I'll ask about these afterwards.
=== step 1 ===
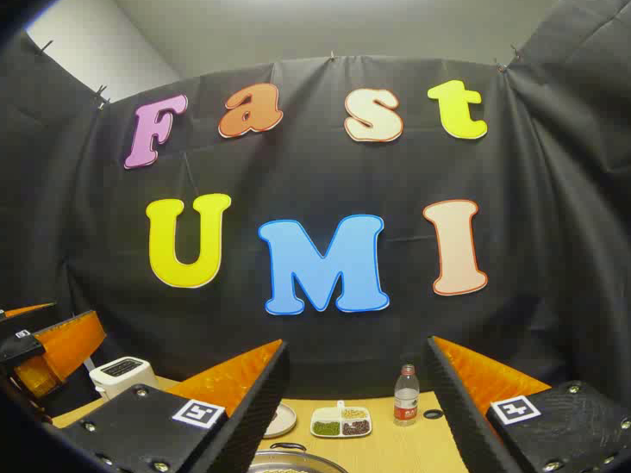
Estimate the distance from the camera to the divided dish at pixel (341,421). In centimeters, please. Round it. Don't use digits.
fifty-eight centimetres

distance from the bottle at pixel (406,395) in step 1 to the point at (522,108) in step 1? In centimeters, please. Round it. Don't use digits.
one hundred thirteen centimetres

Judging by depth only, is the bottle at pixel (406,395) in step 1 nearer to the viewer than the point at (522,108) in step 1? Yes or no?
yes

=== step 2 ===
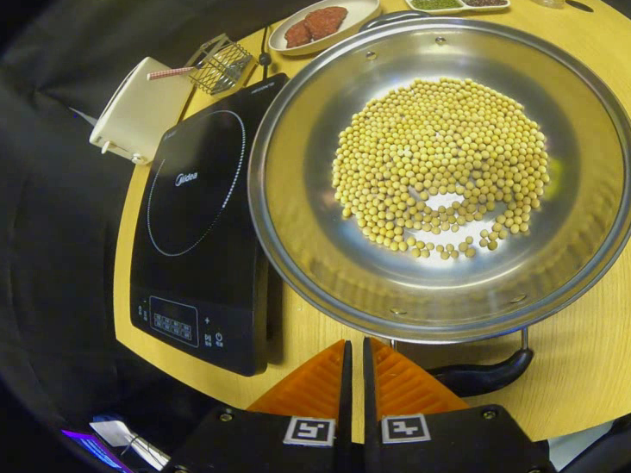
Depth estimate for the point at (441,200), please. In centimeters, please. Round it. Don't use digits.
eighteen centimetres

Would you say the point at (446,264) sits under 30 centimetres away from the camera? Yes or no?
yes

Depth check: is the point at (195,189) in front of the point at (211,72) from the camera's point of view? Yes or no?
yes

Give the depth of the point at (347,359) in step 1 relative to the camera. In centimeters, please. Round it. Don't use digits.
seventy-two centimetres

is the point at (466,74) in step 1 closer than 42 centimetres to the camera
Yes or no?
no

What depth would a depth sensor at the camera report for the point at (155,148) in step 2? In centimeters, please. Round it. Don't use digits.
forty-three centimetres

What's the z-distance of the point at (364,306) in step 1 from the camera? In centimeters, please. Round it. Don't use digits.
seventy-two centimetres

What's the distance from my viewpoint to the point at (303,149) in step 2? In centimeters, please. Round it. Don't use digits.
twenty-three centimetres

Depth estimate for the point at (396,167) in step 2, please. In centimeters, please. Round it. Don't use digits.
twenty centimetres

